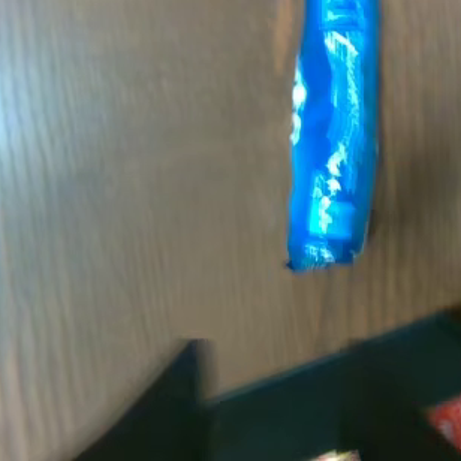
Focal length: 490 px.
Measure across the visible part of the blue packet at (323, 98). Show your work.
Real span ≈ 4.8 cm
Endpoints: (293, 98), (376, 100)
Span in pixels = sqrt((376 - 293)^2 + (100 - 98)^2) = 83 px
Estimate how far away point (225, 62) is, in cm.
27.6
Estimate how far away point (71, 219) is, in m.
0.262
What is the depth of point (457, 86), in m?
0.316
